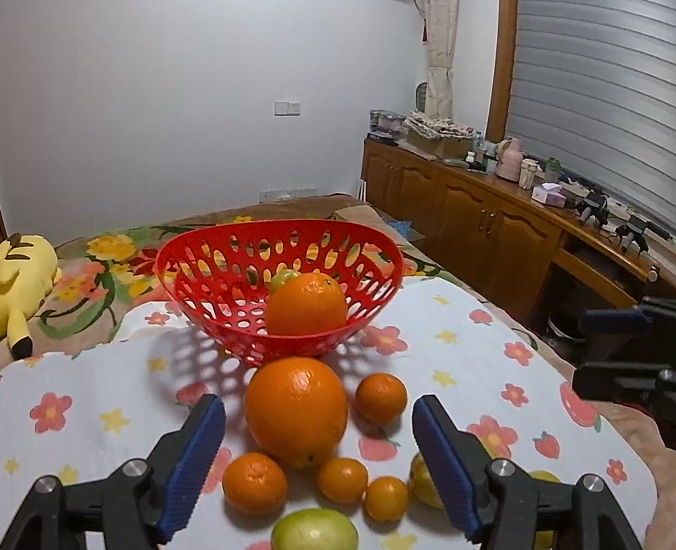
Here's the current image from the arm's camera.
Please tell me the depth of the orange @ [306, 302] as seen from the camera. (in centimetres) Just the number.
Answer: 30.2
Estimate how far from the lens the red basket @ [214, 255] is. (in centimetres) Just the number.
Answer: 40.6
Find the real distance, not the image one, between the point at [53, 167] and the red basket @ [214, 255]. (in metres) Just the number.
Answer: 1.878
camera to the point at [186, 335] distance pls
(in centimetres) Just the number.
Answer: 34.8
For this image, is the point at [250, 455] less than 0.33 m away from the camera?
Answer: Yep
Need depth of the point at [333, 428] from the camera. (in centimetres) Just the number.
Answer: 21.1
